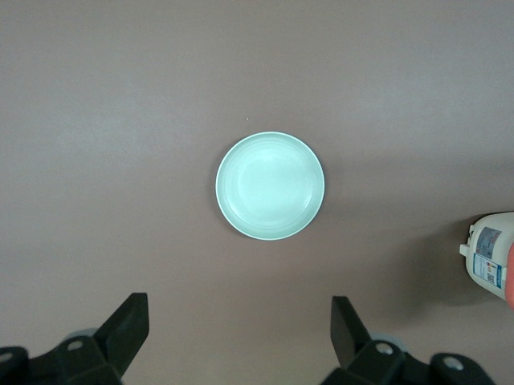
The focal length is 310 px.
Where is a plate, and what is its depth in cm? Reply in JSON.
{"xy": [270, 180], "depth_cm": 54.7}
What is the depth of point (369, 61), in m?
0.513
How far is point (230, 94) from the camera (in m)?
0.520
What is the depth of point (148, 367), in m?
0.601
